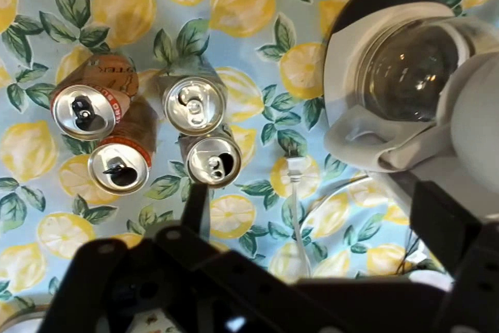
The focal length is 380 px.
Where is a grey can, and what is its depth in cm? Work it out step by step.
Position in the image: (211, 153)
Endpoints: (185, 165), (239, 150)
Size in the image = √((239 - 185)² + (165 - 150)²) = 56 px
Real size ≈ 5.4 cm
Distance = focal length × real size / size in the image = 380 × 5.4 / 56 = 36.6 cm
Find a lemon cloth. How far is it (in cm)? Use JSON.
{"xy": [14, 18], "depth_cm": 42.7}
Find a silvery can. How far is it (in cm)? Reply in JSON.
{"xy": [94, 93], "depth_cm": 33.1}
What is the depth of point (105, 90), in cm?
33.3
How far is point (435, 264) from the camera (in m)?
0.658
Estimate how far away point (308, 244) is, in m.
0.602
